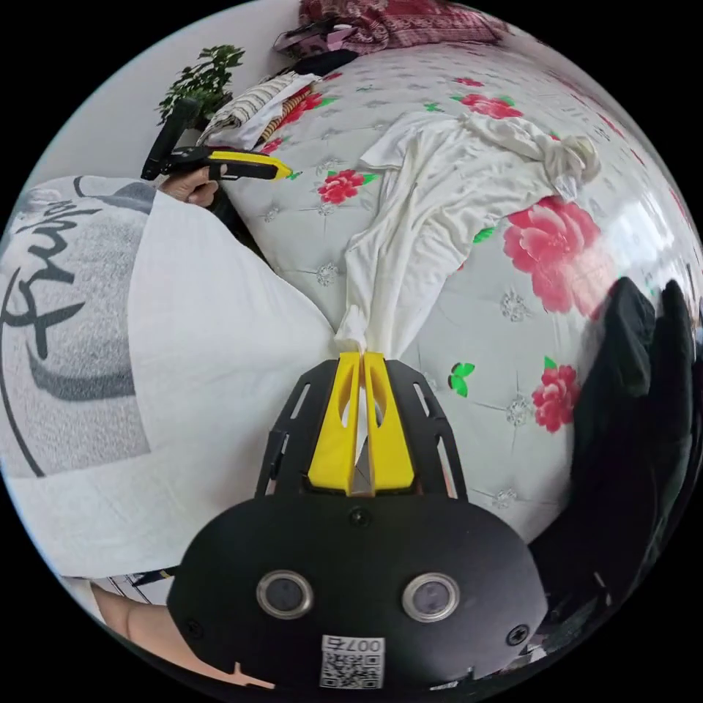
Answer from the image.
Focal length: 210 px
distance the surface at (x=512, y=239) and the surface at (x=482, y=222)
4.7 cm
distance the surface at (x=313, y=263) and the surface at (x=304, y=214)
10.9 cm
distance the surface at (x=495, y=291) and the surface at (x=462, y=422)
16.4 cm
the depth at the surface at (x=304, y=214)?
30.2 cm
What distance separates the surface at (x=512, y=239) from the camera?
19.1 cm
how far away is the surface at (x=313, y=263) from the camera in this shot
29.1 cm
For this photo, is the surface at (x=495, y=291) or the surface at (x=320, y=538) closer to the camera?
the surface at (x=320, y=538)
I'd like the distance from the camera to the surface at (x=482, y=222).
20.1 cm
